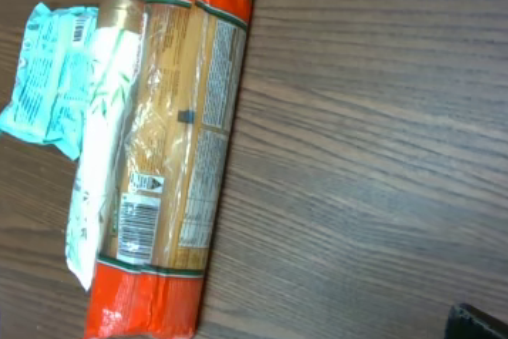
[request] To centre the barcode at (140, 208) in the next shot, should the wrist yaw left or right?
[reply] left
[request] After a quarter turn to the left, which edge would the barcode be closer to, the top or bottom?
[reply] bottom
